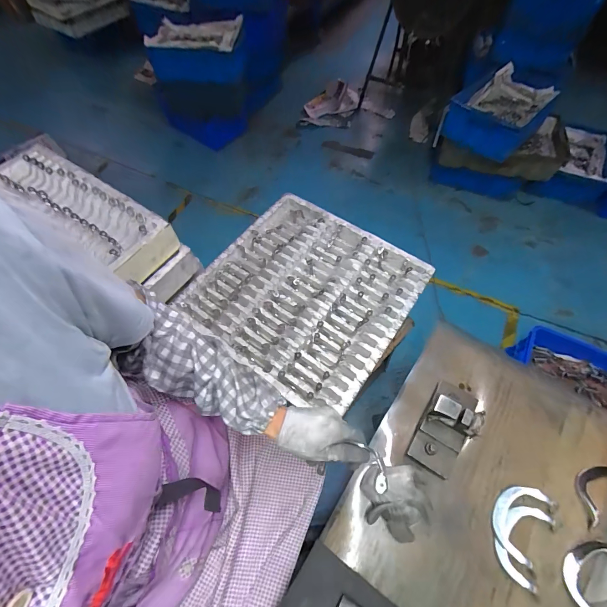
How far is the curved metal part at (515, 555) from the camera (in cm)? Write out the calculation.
Edges: (537, 507), (519, 585)
True span: about 10.5 cm
Apparent span = sqrt((537 - 519)^2 + (585 - 507)^2) = 80 px
Focal length: about 320 px
Depth = focal length * true span / apparent span = 320 * 10.5 / 80 = 42.0 cm
